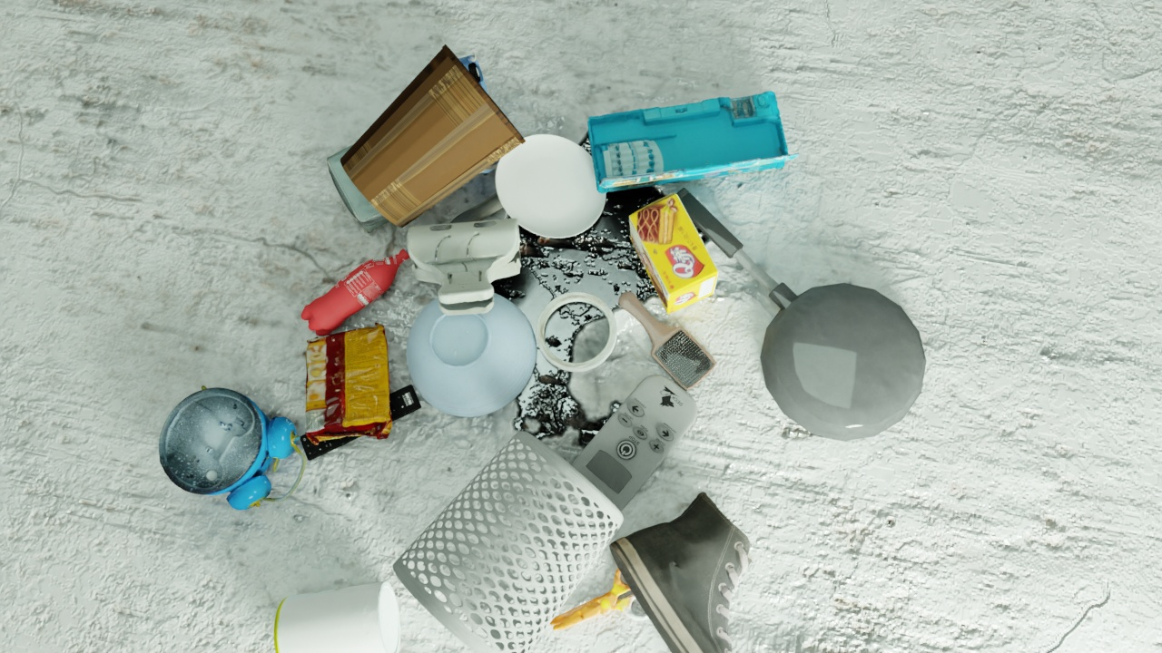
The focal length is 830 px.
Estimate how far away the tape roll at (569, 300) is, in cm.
95.5
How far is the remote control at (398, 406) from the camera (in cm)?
94.7
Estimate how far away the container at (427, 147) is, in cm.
91.6
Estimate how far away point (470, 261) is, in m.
0.865
